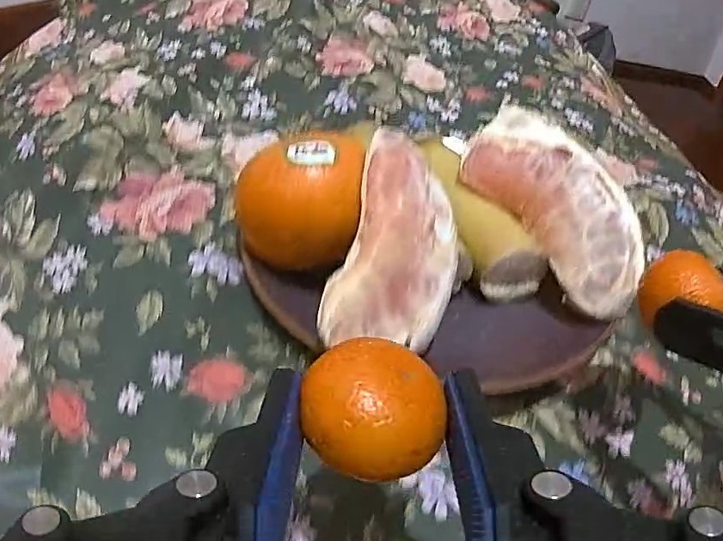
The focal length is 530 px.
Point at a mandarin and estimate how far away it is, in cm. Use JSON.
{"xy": [374, 409], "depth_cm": 10.3}
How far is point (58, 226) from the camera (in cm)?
22.7
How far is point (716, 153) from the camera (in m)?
1.728
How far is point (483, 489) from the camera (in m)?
0.080
